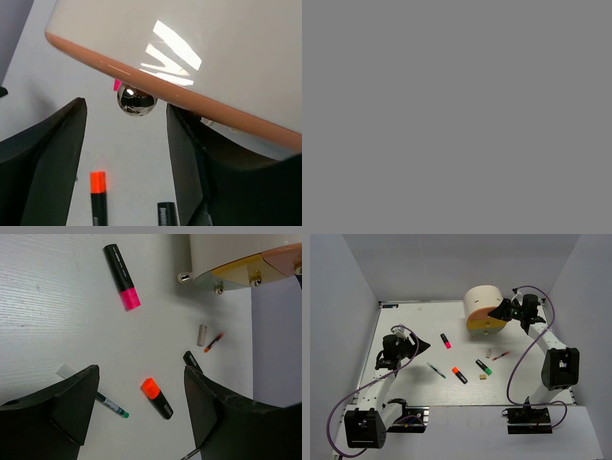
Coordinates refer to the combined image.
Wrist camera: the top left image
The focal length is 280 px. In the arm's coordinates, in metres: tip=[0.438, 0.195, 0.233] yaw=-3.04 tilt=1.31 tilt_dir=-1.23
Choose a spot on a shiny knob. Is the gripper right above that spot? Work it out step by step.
Shiny knob: pixel (136, 100)
Going straight down, the gripper lands at: (128, 105)
Gap right in the image ≈ 0.005 m
Gap up in the image ≈ 0.002 m
Image right, in the arm's axes = (cos(yaw), sin(yaw)) = (cos(-3.04), sin(-3.04)) = (-0.995, -0.101)
Image up, in the arm's axes = (-sin(yaw), cos(yaw)) = (0.101, -0.995)
Move = gap right × image right + gap up × image up = 0.005 × (-0.995, -0.101) + 0.002 × (0.101, -0.995) = (-0.005, -0.002) m
New position = tip + move = (0.438, 0.195) + (-0.005, -0.002) = (0.433, 0.193) m
Distance to move = √((-0.005)² + (-0.002)²) = 0.005 m
Lined up (within 0.02 m)? 0.005 < 0.02, so yes
